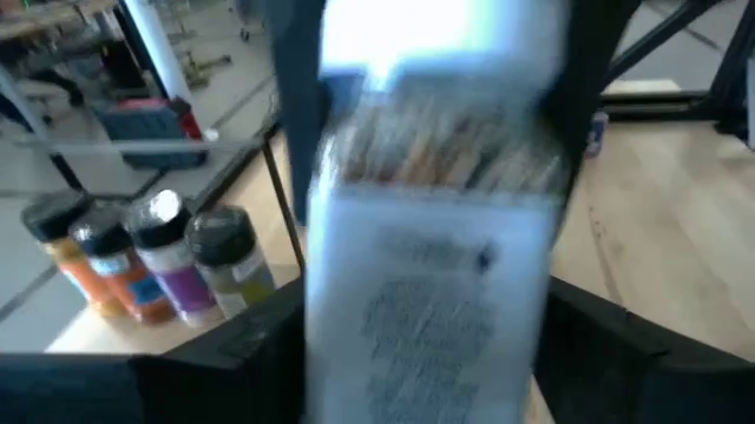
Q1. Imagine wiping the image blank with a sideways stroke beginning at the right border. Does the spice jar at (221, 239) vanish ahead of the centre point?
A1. no

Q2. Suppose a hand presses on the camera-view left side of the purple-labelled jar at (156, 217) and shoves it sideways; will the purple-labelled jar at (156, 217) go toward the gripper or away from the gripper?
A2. toward the gripper

